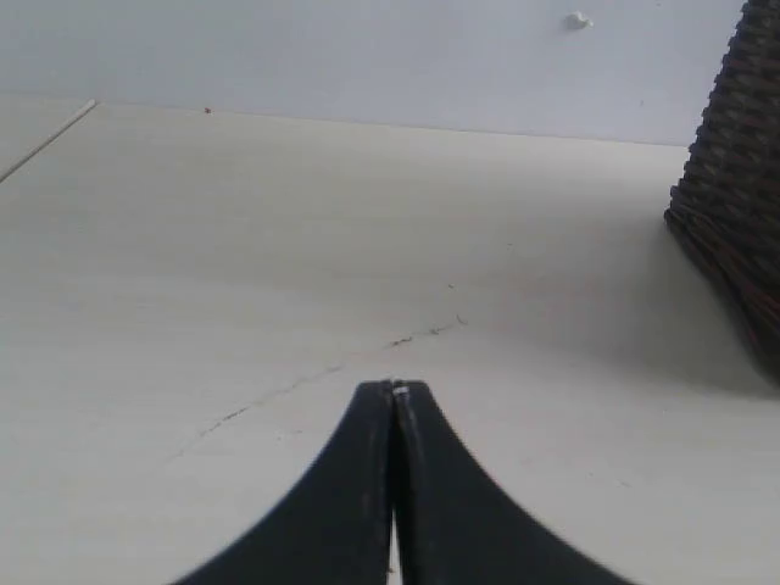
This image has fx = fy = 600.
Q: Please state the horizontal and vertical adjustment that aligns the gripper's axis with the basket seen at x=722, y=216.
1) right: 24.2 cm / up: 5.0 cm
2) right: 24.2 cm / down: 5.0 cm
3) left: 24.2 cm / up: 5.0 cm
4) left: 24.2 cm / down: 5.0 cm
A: 2) right: 24.2 cm / down: 5.0 cm
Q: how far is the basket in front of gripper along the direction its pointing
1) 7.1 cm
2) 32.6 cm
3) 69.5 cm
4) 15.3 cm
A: 2) 32.6 cm
